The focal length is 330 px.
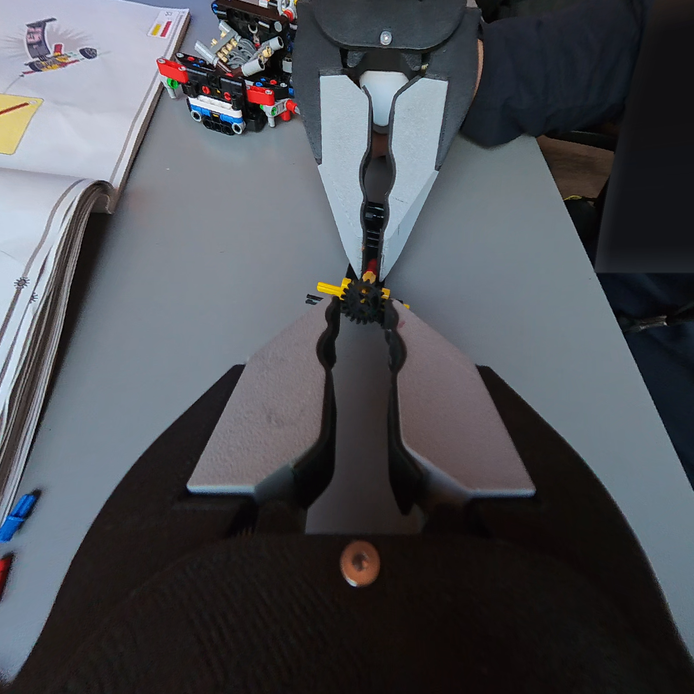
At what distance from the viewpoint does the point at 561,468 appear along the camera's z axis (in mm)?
67

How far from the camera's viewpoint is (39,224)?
17.2 centimetres

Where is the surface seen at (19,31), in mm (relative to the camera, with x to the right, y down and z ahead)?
(-266, -258, 274)

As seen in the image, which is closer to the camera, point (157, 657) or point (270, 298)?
point (157, 657)

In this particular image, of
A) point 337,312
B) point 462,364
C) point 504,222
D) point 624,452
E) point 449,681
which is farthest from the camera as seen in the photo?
point 504,222

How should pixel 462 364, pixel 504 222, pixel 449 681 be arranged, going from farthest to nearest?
pixel 504 222
pixel 462 364
pixel 449 681

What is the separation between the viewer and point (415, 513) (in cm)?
15.3

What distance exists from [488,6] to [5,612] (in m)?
1.373

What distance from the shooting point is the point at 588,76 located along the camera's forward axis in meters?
0.253

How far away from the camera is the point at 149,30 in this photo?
0.295 m

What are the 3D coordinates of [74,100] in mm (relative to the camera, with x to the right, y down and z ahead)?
(-196, -179, 243)

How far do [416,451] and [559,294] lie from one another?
205mm

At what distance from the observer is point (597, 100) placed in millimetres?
267

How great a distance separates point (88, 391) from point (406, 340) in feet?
0.502

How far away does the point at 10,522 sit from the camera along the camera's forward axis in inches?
5.28

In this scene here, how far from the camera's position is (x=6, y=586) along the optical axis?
131 millimetres

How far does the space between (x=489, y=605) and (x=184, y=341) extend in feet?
0.565

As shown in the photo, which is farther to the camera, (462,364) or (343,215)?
(343,215)

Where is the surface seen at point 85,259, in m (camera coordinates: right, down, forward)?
(-0.147, -0.050, 0.193)

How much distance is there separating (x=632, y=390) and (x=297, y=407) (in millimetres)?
213

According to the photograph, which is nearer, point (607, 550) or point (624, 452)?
point (607, 550)

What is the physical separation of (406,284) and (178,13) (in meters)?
0.359

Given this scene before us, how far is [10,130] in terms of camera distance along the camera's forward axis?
0.223 m
